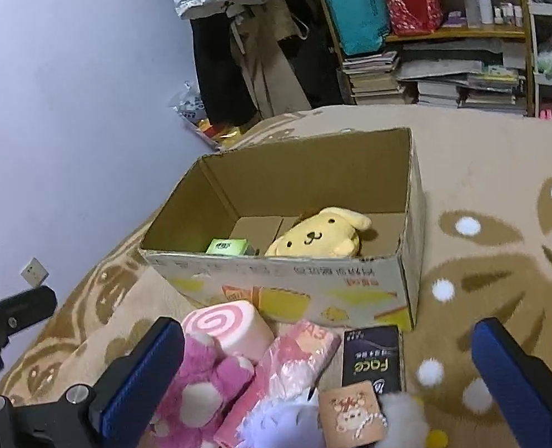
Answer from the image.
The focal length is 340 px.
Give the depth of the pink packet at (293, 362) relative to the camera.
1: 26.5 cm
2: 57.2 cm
1
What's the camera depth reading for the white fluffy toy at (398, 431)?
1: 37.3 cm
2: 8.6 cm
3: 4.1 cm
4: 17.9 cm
4
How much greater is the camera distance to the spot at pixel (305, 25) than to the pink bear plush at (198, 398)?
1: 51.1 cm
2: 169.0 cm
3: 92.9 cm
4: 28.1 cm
3
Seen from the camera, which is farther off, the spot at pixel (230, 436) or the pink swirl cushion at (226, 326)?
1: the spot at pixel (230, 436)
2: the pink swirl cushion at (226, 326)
2
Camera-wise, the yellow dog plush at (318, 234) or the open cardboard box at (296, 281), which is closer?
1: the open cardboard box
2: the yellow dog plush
1
